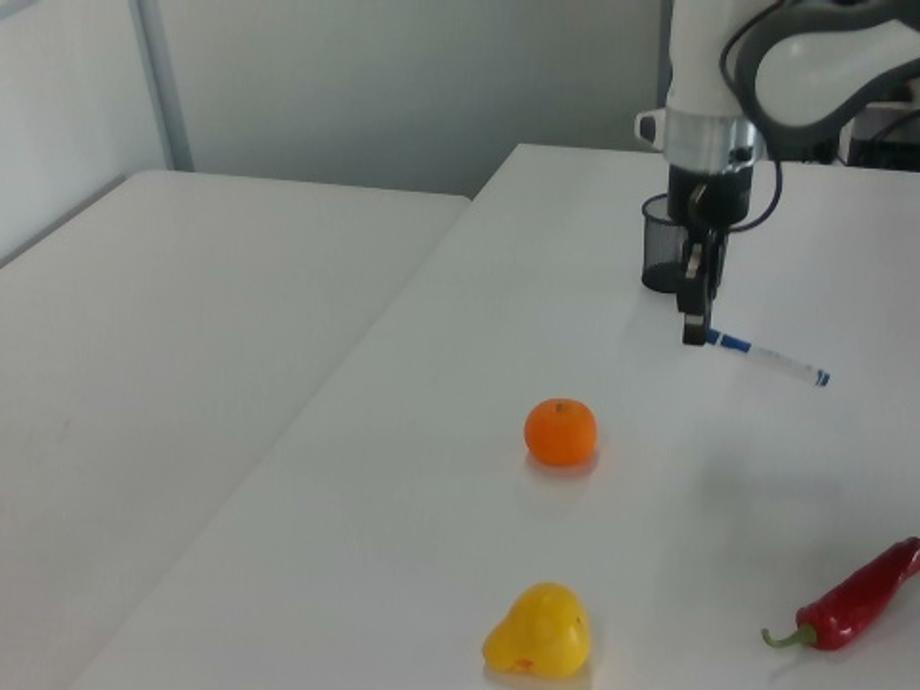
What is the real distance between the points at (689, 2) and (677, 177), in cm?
15.1
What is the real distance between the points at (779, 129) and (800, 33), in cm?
7.1
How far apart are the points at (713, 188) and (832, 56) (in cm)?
19.3
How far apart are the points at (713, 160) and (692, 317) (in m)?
0.164
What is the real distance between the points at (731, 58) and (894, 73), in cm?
15.4
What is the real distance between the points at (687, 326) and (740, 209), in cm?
12.7
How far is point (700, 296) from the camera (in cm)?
107.5
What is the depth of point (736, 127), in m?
1.001
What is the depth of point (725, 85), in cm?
98.4
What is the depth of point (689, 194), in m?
1.047
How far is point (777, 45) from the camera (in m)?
0.872
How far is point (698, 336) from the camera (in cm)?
113.2
